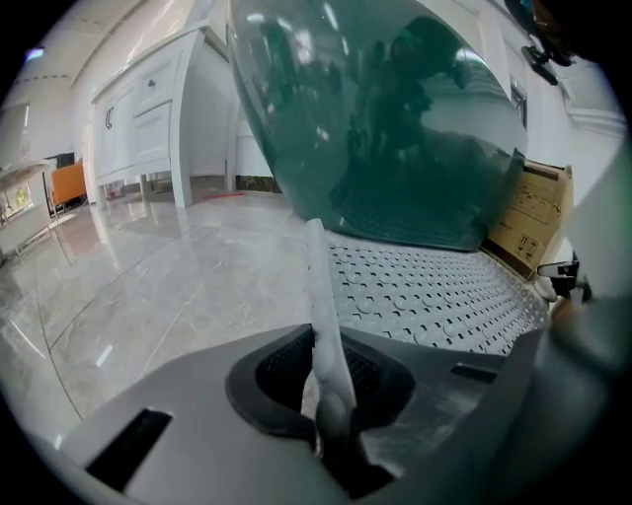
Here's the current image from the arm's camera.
the spot at pixel (402, 199) distance to camera - 12 inches.
less depth (the spot at pixel (290, 145) vs the spot at pixel (211, 313)) - The spot at pixel (211, 313).
the spot at pixel (416, 185) camera distance - 11 inches.
the spot at pixel (363, 203) depth value - 13 inches.
closer to viewer the spot at pixel (387, 302) vs the spot at pixel (253, 245) - The spot at pixel (387, 302).
